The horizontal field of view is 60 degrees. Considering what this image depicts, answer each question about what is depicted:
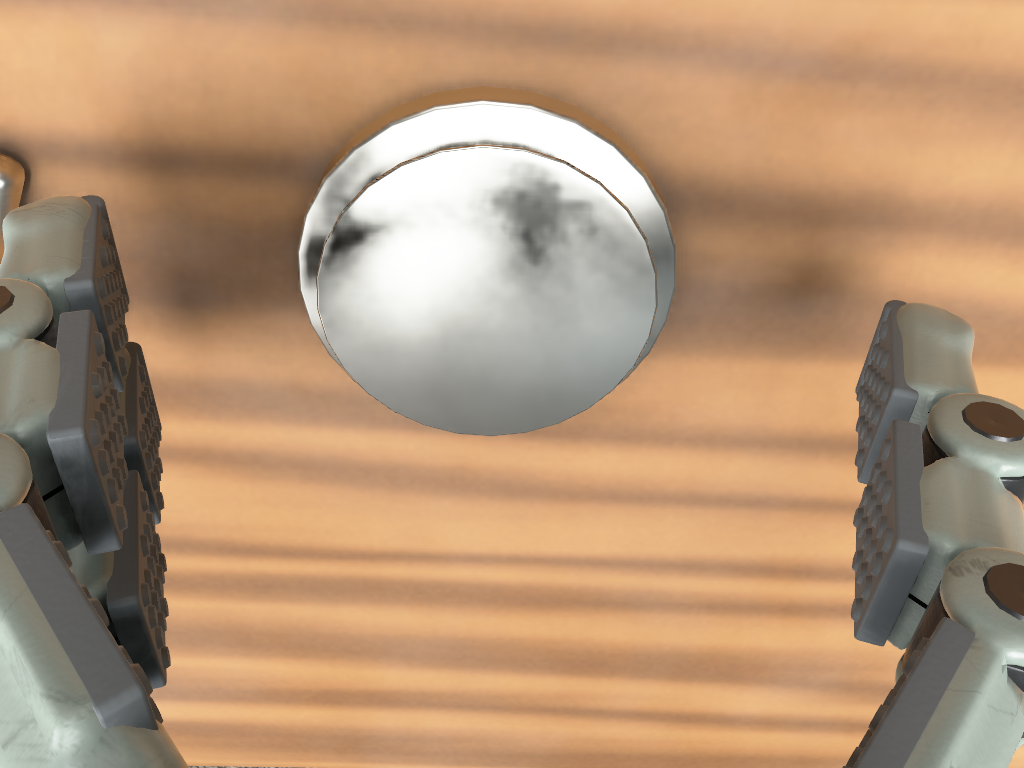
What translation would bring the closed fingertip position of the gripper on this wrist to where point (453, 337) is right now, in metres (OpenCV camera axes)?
(-0.010, 0.000, 0.012)

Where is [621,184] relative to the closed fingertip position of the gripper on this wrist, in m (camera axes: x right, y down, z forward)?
(0.019, -0.025, 0.001)

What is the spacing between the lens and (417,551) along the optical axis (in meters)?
0.21

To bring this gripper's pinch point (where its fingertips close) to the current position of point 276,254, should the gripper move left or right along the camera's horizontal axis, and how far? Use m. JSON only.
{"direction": "left", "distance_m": 0.042}

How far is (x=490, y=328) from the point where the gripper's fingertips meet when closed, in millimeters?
12

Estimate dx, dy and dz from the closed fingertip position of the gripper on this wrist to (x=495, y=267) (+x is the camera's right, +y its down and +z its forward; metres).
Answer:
(-0.002, -0.011, 0.004)

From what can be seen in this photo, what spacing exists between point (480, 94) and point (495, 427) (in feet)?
0.20

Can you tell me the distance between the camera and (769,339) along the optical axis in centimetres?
17.5

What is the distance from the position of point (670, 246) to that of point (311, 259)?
2.46 inches

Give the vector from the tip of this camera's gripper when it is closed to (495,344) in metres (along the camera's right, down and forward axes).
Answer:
(-0.002, 0.001, 0.013)

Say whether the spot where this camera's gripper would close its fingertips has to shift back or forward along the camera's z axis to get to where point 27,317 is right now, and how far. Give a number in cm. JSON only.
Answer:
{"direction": "back", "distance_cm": 4.2}

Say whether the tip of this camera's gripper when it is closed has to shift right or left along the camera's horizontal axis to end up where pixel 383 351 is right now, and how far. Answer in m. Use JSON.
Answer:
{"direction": "left", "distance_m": 0.022}

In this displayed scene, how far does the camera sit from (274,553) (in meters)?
0.21

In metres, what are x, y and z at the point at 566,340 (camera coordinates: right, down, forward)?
(0.010, -0.008, 0.158)

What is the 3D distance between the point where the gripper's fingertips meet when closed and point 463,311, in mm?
12

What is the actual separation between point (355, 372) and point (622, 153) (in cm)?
6.1

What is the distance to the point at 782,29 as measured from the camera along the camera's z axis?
139 millimetres

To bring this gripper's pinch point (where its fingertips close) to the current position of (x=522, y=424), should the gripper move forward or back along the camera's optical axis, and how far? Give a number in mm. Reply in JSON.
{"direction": "forward", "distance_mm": 25}

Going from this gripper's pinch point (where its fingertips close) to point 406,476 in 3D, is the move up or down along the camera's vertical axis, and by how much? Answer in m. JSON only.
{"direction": "down", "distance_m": 0.029}

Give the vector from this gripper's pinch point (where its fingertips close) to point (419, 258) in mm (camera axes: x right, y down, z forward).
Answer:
(-15, -13, 2)
